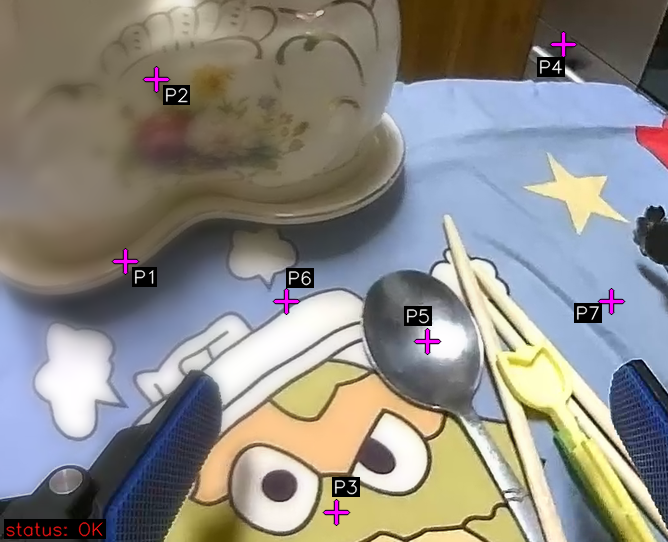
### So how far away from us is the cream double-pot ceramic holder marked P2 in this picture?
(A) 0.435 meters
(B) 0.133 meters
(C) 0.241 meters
(B)

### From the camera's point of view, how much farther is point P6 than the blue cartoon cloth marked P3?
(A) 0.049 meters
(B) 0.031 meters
(A)

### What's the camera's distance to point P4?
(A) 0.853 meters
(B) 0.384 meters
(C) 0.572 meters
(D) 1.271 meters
(C)

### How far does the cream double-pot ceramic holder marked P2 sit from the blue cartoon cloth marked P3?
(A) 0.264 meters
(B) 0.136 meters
(B)

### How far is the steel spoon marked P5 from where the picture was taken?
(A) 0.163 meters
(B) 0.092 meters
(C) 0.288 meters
(A)

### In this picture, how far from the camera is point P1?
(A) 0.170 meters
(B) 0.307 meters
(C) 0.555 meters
(A)

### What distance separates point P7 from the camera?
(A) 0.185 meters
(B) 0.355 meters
(A)

